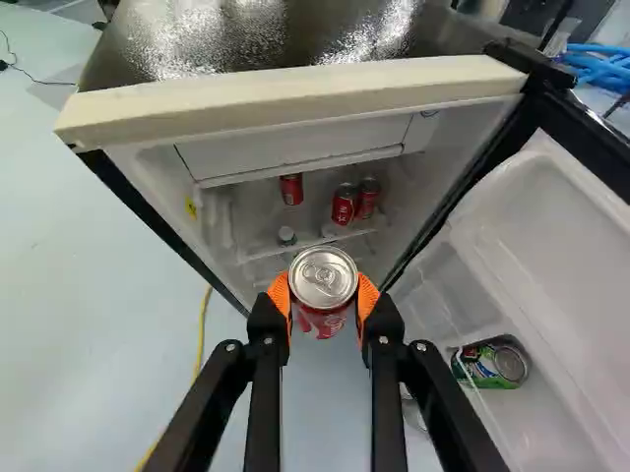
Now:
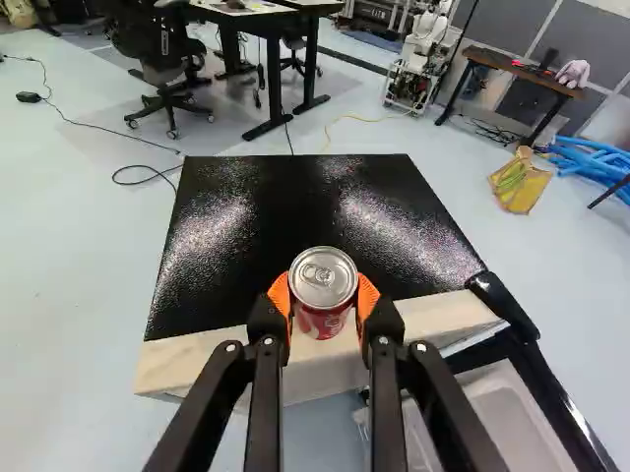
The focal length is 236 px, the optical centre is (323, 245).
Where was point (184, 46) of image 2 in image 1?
out of view
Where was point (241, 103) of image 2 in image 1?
hidden
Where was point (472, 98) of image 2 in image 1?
[473, 11]
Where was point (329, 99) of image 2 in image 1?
hidden
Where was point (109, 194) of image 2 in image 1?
hidden
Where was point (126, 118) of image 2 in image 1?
hidden
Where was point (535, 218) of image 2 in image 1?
hidden
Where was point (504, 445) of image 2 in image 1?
[538, 249]
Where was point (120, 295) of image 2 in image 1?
[116, 236]
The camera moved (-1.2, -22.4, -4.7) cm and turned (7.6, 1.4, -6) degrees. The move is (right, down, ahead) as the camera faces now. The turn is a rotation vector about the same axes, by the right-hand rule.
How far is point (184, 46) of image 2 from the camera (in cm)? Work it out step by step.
Match in image 1: out of view, so can't triangulate
Estimated depth ≈ 160.7 cm
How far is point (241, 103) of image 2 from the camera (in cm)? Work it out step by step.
Match in image 1: hidden, so can't triangulate
Estimated depth ≈ 227.7 cm
